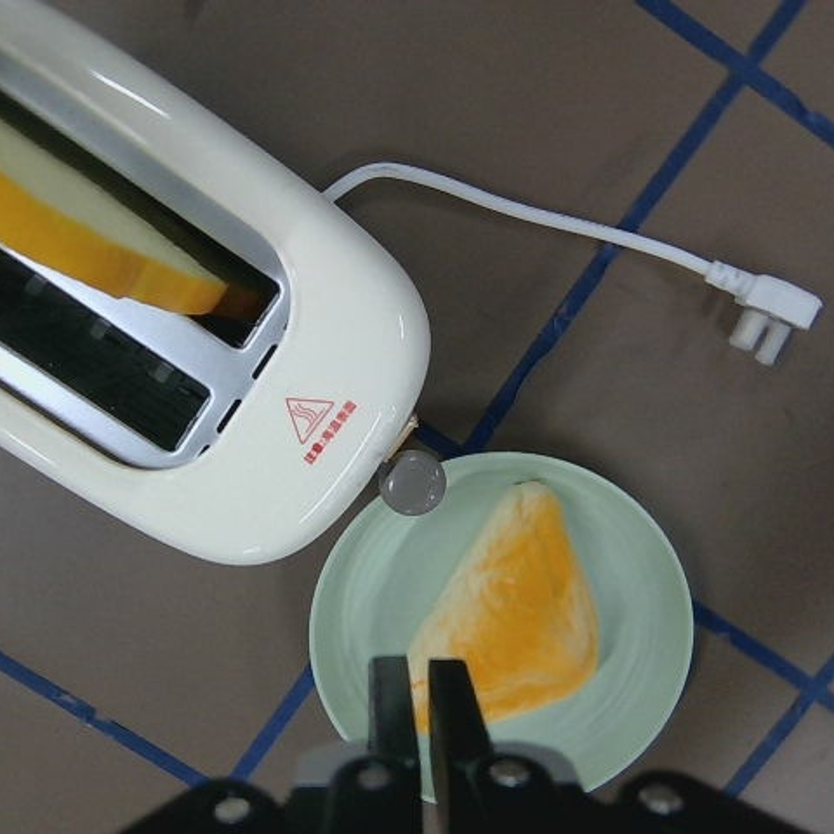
Operator: How much further along its pointing direction must the tool tip go to reach the level of the knob at pixel <410, 485> in centimeters?
Robot: About 12.8 cm.
